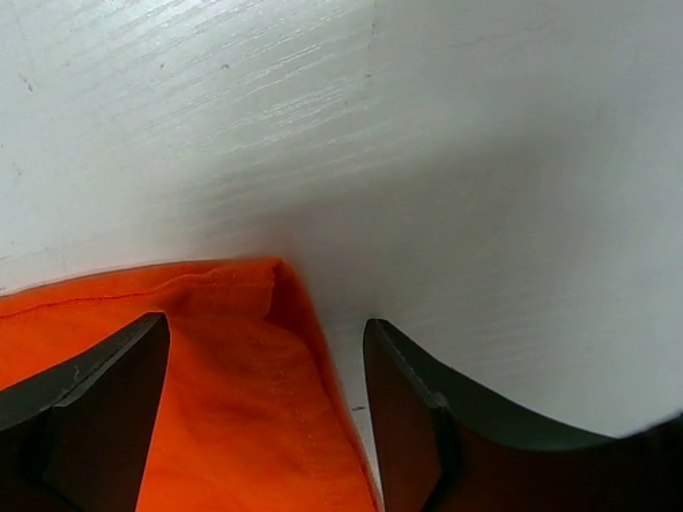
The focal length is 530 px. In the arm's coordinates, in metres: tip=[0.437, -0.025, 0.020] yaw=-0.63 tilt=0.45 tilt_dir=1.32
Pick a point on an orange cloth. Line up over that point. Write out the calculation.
Orange cloth: pixel (219, 415)
Spot straight below the gripper: (269, 320)
Offset right in the image ~ -0.018 m
Offset up in the image ~ -0.040 m
Image right, in the arm's axes = (cos(yaw), sin(yaw)) = (cos(-0.63), sin(-0.63)) = (0.808, -0.589)
Image up, in the arm's axes = (-sin(yaw), cos(yaw)) = (0.589, 0.808)
Move = offset right * image right + offset up * image up = -0.018 * (0.808, -0.589) + (-0.040) * (0.589, 0.808) = (-0.038, -0.022) m
Goal = tip + move = (0.437, -0.025) + (-0.038, -0.022) = (0.399, -0.047) m
Length of the move = sqrt((-0.038)**2 + (-0.022)**2) = 0.044 m
Lined up already (within 0.02 m)? 0.044 >= 0.02, so no
